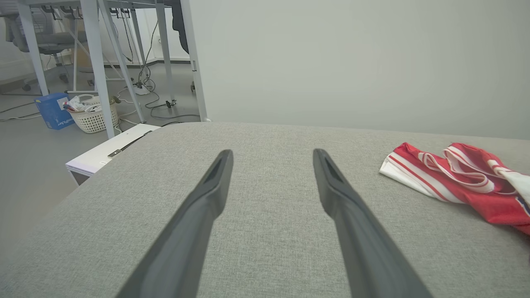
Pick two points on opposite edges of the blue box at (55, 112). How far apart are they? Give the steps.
Real size: about 21.7 cm
Endpoints: (50, 94), (60, 129)
Size in pixels = sqrt((60 - 50)^2 + (129 - 94)^2) = 36 px
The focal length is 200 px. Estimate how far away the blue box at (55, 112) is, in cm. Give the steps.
Depth = focal length * real size / size in pixels = 200 * 21.7 / 36 = 120.6 cm
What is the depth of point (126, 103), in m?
1.581
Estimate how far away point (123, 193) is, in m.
0.289
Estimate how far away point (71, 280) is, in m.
0.188
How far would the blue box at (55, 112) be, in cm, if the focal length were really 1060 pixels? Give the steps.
Depth = focal length * real size / size in pixels = 1060 * 21.7 / 36 = 638.9 cm
